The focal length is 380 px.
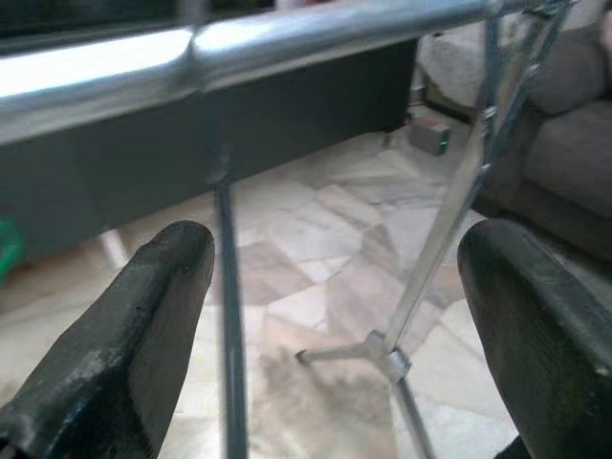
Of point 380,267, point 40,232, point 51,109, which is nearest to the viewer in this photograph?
point 51,109

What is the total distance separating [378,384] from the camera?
0.860 m

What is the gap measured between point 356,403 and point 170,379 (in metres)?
0.842

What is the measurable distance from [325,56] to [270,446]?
784 millimetres

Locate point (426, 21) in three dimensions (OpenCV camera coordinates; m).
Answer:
(0.064, -0.114, 0.203)

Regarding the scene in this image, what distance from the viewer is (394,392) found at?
1.978 ft

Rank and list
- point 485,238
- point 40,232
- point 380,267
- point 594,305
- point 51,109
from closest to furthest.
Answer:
point 594,305, point 485,238, point 51,109, point 40,232, point 380,267

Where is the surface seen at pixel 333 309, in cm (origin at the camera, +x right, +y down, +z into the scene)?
(7.1, 20.3, 101.6)

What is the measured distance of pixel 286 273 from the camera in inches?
43.88

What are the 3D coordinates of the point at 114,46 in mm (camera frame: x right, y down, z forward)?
(-67, -65, 131)

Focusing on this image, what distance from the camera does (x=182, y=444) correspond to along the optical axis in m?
0.765

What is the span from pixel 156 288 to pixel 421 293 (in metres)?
0.453

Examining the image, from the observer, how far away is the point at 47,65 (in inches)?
4.83

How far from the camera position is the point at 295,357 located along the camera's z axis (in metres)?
0.912

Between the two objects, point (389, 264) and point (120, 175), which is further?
point (389, 264)

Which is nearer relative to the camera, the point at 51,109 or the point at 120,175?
the point at 51,109

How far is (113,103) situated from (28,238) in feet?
2.911

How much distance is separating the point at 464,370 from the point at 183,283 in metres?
0.952

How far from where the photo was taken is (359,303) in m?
1.030

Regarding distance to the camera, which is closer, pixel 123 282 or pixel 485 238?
pixel 123 282

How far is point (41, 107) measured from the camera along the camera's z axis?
12.3 centimetres

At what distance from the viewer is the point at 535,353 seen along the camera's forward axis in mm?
68

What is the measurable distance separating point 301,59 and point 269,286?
0.942 metres
